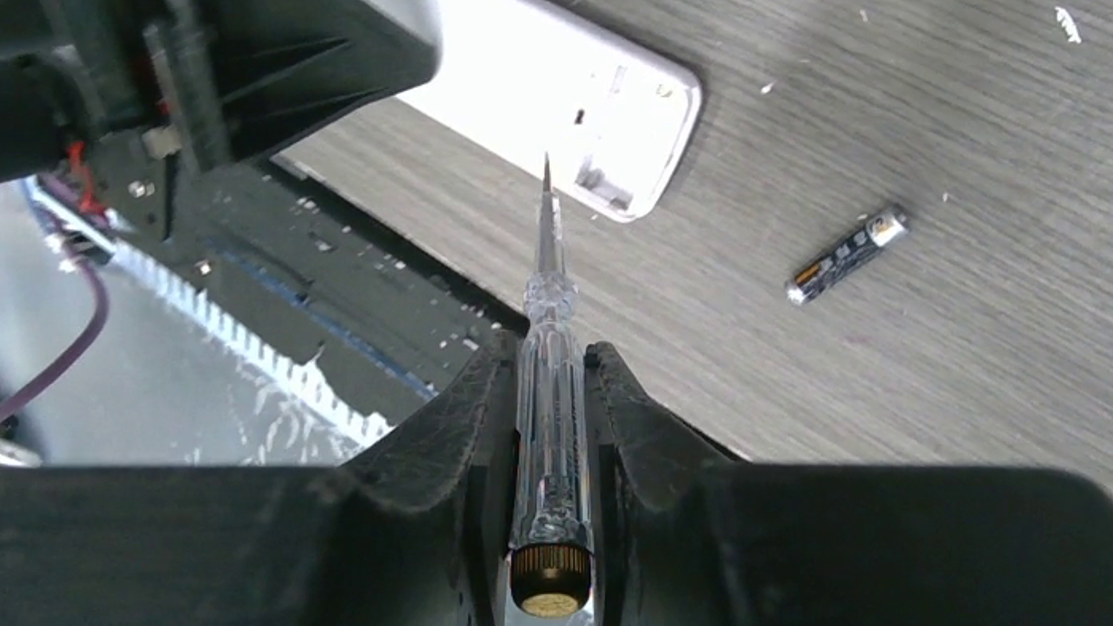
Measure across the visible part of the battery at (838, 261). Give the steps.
Physical size ≈ 4.3 cm
Edge pixels: (789, 299), (904, 213)
Size in pixels = √((904 − 789)² + (299 − 213)²) = 144 px
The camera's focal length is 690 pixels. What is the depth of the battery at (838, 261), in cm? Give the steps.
Distance = focal length × physical size ÷ size in pixels = 690 × 4.3 ÷ 144 = 20.6 cm
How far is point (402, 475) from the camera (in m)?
0.07
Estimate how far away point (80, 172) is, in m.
0.40
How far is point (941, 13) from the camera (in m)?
0.18
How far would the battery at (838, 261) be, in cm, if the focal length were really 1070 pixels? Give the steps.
Distance = focal length × physical size ÷ size in pixels = 1070 × 4.3 ÷ 144 = 32.0 cm
